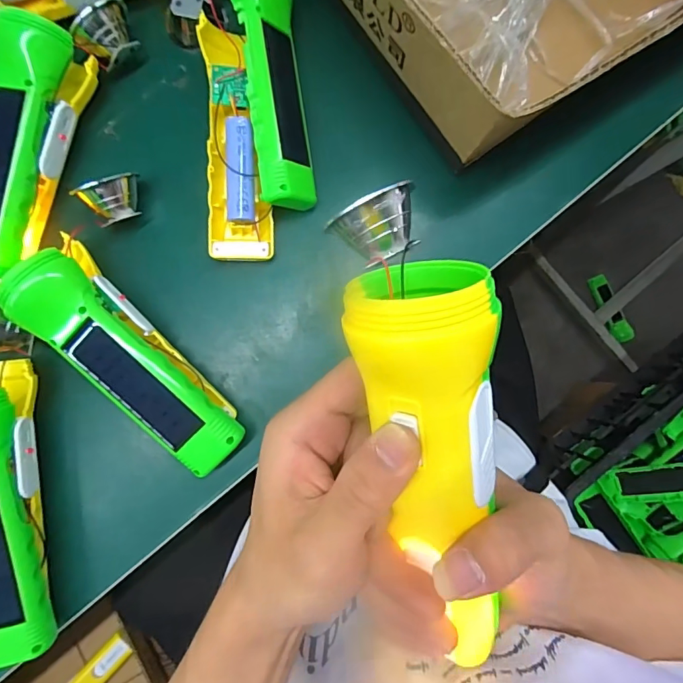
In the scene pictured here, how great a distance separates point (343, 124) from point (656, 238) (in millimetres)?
1084

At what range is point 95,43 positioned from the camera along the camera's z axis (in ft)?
0.94

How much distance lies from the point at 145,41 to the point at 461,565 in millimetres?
373

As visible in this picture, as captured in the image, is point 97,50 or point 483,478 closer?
point 483,478

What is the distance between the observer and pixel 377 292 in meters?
0.16

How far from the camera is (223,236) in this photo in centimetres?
29.5

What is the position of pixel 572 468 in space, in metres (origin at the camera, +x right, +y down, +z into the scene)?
(0.313, 0.171, 0.616)

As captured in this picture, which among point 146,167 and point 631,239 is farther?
point 631,239

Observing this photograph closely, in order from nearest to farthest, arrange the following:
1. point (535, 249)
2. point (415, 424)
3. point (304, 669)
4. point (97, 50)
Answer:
point (415, 424)
point (304, 669)
point (97, 50)
point (535, 249)

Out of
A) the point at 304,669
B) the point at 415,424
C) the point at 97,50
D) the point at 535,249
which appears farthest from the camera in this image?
the point at 535,249

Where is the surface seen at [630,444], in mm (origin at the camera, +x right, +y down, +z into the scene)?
(348, 122, 547)

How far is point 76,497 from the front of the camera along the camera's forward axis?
0.31 m

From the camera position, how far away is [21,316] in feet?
0.84

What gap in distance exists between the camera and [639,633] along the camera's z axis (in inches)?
8.86

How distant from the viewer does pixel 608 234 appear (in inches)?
42.10

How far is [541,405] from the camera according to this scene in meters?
1.14

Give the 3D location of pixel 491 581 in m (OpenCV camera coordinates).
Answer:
(0.048, 0.077, 0.148)

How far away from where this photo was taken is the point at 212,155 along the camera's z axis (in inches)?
11.31

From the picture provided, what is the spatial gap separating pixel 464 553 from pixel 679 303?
4.111ft

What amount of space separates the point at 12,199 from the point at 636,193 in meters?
1.24

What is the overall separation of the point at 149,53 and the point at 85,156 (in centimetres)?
8.8

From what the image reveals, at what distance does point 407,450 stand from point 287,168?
0.20 m

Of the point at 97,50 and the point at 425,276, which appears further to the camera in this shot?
the point at 97,50
